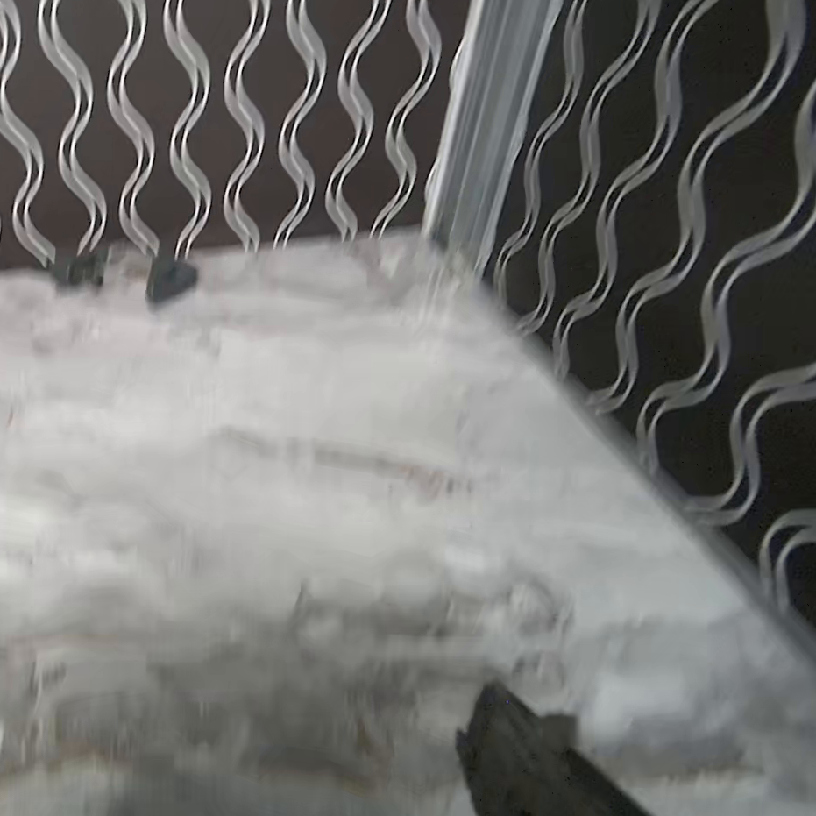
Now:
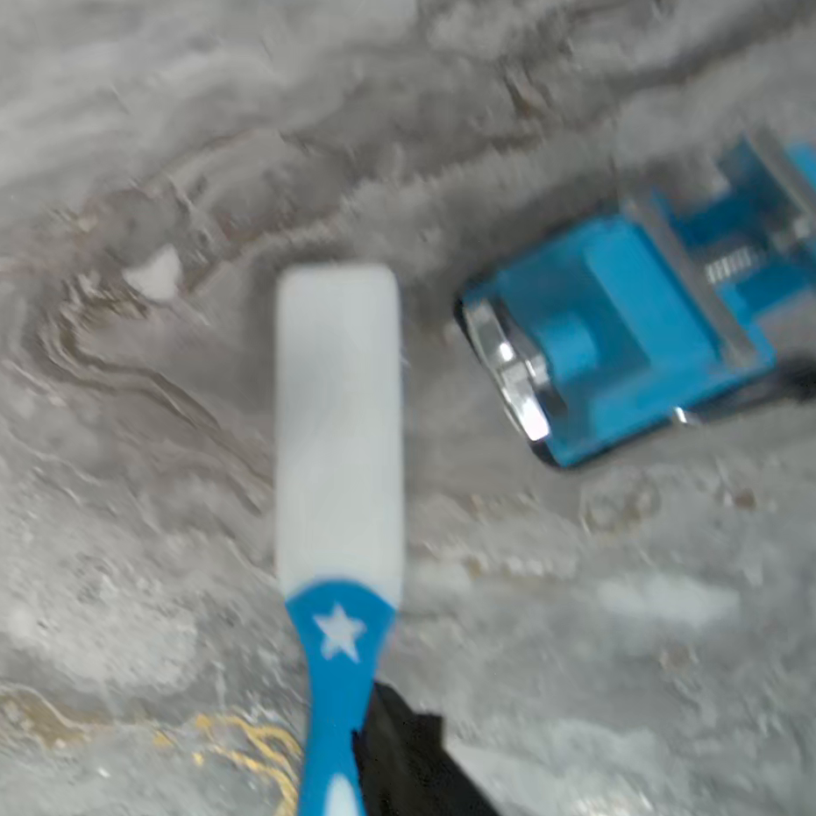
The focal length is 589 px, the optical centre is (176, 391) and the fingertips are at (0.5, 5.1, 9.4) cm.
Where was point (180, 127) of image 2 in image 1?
[68, 610]
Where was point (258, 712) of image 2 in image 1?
out of view
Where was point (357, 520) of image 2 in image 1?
out of view
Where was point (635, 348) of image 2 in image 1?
out of view
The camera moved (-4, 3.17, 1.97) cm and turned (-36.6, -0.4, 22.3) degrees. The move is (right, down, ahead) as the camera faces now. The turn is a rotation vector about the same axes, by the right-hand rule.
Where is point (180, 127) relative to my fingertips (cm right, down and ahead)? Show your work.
Match in image 1: (68, 610)
Lens distortion: small, but non-square pixels can throw off triangulation
Depth ≈ 22.9 cm
Right of the camera ≈ 0.2 cm
Down from the camera ≈ -9.6 cm
Offset = (right, down, depth) - fingertips = (0.2, -9.6, 22.9) - (0.5, 5.1, 9.4) = (-0.3, -14.7, 13.5) cm
Is that point where the fingertips would close? no
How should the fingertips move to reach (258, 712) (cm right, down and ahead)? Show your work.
Match in image 1: out of view, so can't triangulate
Depth ≈ 18.9 cm
Right of the camera ≈ 2.7 cm
Down from the camera ≈ 9.6 cm
Offset = (right, down, depth) - fingertips = (2.7, 9.6, 18.9) - (0.5, 5.1, 9.4) = (2.2, 4.5, 9.5) cm
Is that point where the fingertips would close? no
